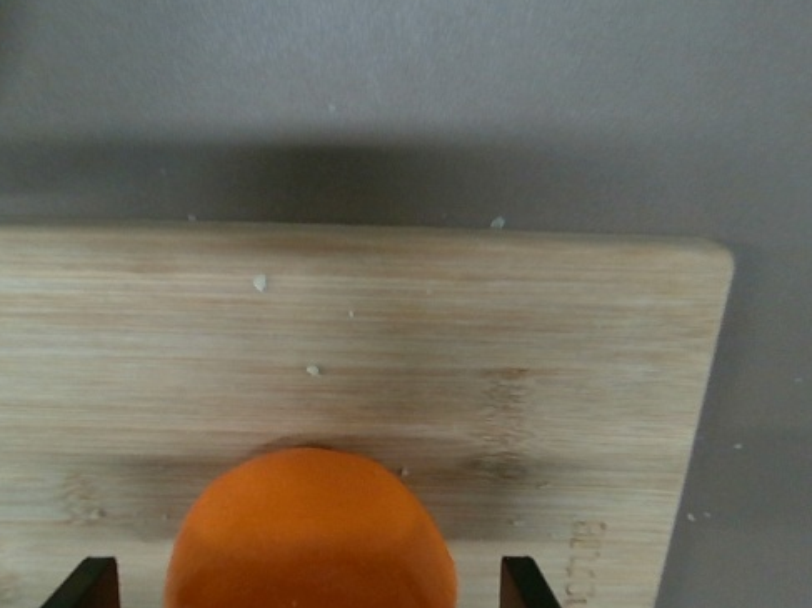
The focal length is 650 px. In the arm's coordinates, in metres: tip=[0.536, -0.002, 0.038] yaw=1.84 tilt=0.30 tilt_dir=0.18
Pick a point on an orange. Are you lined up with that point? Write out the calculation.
Orange: pixel (310, 585)
Spot straight below the gripper: (311, 570)
Error right in the image ≈ 0.002 m
Error up in the image ≈ 0.013 m (measured in the arm's xy plane; from this camera angle, the point appears below the landing spot)
Image right, in the arm's axes = (cos(yaw), sin(yaw)) = (cos(1.84), sin(1.84)) = (-0.266, 0.964)
Image up, in the arm's axes = (-sin(yaw), cos(yaw)) = (-0.964, -0.266)
Move = error right · image right + error up · image up = 0.002 · (-0.266, 0.964) + 0.013 · (-0.964, -0.266) = (-0.013, -0.002) m
Target = tip + move = (0.536, -0.002) + (-0.013, -0.002) = (0.523, -0.004) m
Distance to move = √((-0.013)² + (-0.002)²) = 0.013 m
Lined up (within 0.02 m)? 0.013 < 0.02, so yes
